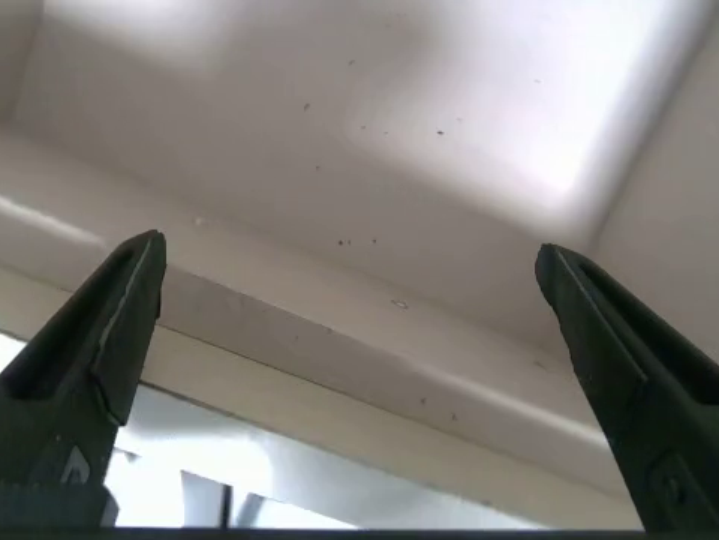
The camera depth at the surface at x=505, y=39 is 257 millimeters.
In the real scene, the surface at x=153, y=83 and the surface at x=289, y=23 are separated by 78 millimeters, point to point.
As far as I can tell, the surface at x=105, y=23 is 240 millimeters from the camera.
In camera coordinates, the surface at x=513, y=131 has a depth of 270 millimeters.
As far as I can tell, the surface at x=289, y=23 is 247 millimeters from the camera.
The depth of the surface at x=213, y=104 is 254 millimeters.
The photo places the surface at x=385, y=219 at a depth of 276 millimeters.
